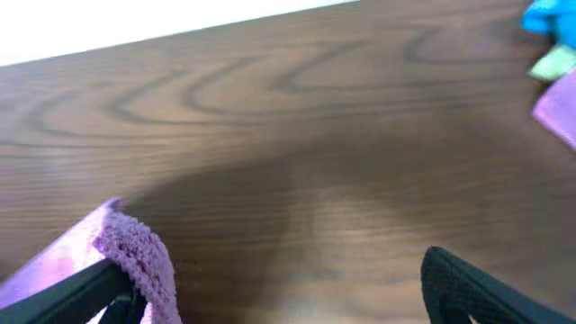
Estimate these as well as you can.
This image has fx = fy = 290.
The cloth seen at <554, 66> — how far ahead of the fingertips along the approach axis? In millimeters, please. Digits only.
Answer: 185
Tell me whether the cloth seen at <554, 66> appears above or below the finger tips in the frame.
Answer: above
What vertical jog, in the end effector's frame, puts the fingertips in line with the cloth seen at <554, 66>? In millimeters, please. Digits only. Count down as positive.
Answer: -42
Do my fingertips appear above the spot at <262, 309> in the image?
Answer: yes
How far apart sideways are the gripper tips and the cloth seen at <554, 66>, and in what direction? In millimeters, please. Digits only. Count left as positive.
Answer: -226
